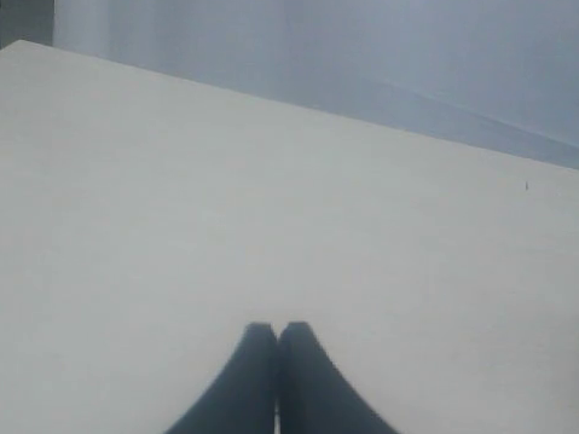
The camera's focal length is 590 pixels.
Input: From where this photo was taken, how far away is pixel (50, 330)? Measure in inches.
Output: Around 13.4 in.
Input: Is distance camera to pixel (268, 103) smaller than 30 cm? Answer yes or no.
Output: No.
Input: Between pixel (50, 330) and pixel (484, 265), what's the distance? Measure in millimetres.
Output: Around 324 mm.
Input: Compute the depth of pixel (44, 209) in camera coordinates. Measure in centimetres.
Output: Around 43.3 cm.
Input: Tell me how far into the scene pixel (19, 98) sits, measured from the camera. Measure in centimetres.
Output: Around 56.1 cm.
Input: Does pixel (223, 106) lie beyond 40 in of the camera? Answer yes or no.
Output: No.
